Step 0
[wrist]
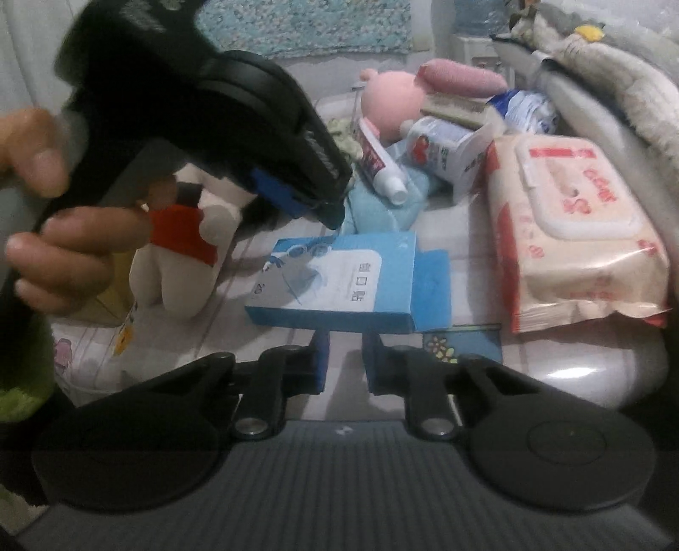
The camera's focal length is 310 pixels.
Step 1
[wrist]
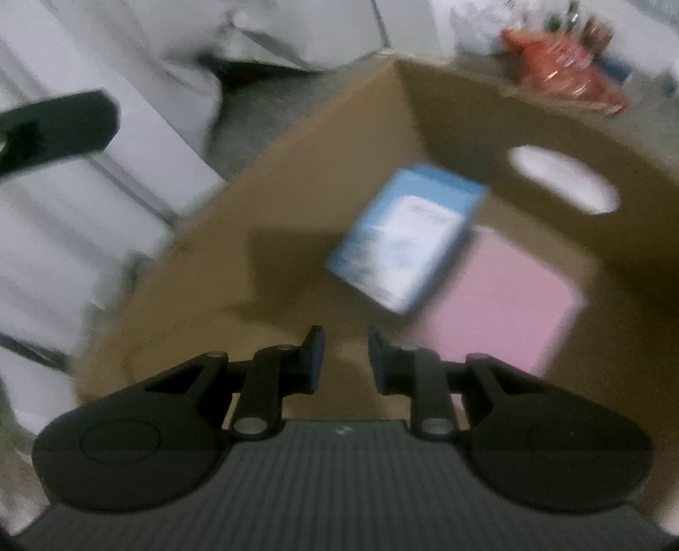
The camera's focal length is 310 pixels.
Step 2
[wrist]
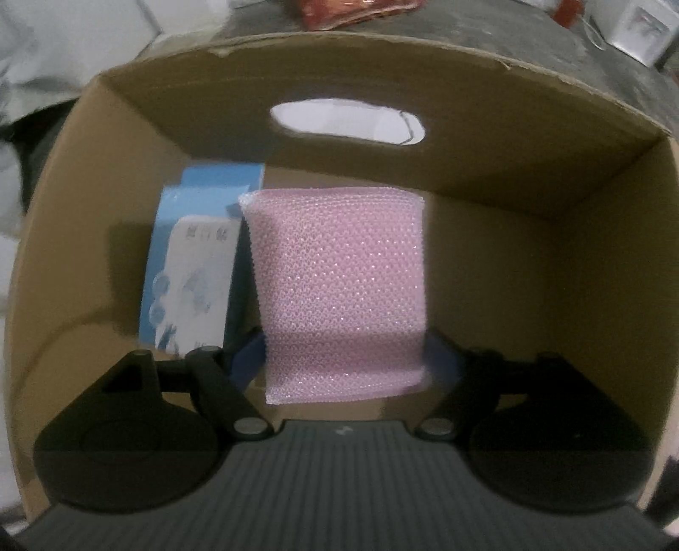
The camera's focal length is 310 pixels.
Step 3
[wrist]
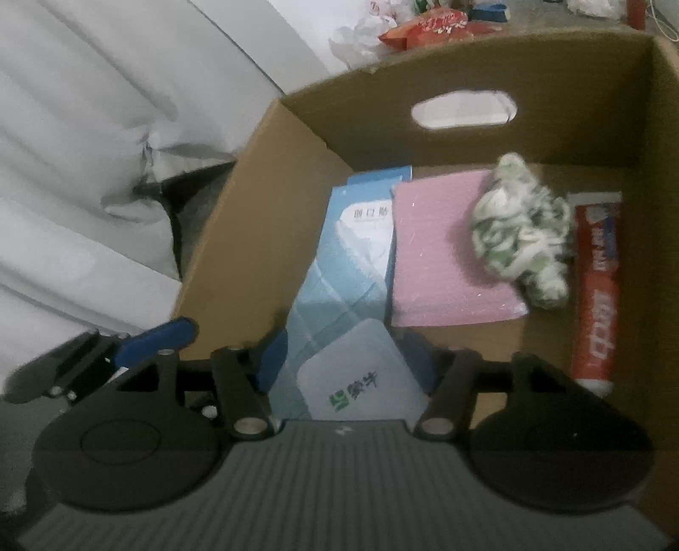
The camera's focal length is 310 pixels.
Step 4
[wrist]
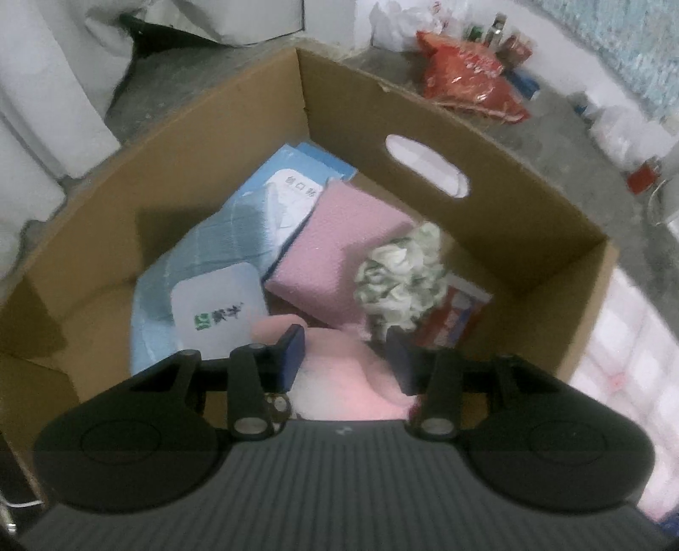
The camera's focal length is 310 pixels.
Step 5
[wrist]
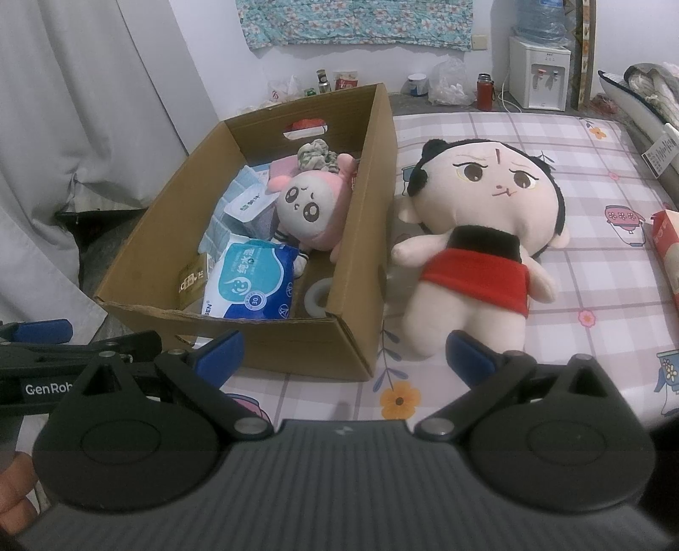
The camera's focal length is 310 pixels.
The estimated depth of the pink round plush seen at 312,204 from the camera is 0.334 m.
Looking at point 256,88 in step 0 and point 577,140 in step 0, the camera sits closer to point 256,88 in step 0.
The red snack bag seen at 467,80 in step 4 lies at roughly 0.911 m from the camera.
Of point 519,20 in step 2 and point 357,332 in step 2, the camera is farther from point 519,20 in step 2.
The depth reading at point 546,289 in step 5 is 0.204 m.
